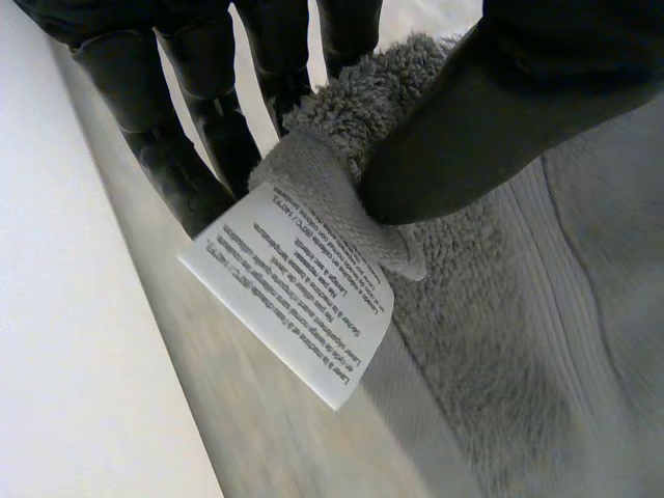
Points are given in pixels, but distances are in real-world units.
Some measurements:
The distance from the point at (67,270) to the point at (80,192) is 13.8 centimeters.
The estimated depth of the point at (67,270) from the camera is 58.0 centimeters.
The point at (146,466) and the point at (3,278) are 30.6 centimeters apart.
The image puts the point at (71,430) at a depth of 49.7 centimeters.
The point at (46,307) and the point at (70,435) sit about 16.7 centimeters from each other.
In this photo, of the point at (80,192) and the point at (3,278), the one closer to the camera is the point at (3,278).
